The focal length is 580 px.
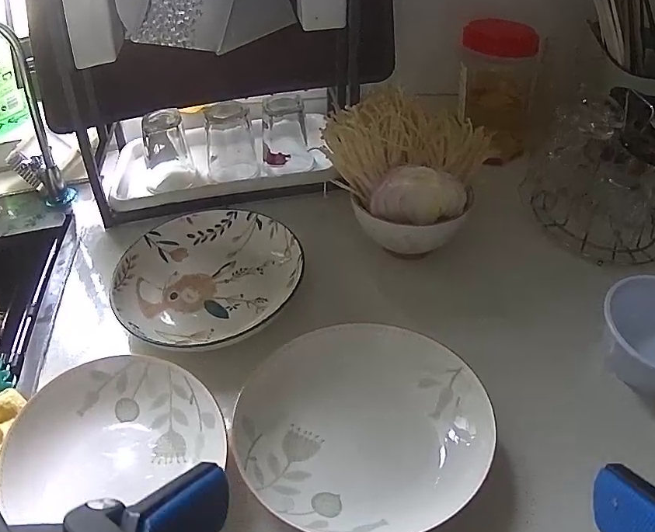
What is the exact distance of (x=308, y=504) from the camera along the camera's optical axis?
38.0cm

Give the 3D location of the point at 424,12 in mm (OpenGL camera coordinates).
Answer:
(113, 327, -688)

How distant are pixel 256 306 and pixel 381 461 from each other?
19.3 centimetres

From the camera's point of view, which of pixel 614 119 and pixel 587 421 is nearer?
pixel 587 421

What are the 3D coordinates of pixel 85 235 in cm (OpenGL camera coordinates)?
(-28.5, 4.1, -64.3)

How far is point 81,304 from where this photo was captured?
559mm

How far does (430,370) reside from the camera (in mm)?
448

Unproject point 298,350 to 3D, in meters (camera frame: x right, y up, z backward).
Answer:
(-0.023, -0.066, -0.454)

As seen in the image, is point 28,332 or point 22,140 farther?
point 22,140

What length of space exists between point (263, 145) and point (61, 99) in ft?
0.852

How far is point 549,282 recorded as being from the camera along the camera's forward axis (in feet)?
1.823

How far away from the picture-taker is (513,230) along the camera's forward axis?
621mm

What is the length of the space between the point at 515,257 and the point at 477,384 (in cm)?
20.9

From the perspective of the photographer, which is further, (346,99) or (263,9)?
(346,99)

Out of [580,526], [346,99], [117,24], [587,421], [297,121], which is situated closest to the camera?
[580,526]

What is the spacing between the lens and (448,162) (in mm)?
554

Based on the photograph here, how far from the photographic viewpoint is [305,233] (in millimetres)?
622

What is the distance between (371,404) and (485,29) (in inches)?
18.81

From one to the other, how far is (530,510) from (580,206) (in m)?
0.328

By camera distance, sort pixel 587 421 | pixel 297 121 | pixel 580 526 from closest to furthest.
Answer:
pixel 580 526
pixel 587 421
pixel 297 121

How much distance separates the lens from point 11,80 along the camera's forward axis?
0.732 meters

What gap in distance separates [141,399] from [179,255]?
0.183m

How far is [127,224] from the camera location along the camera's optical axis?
0.652m
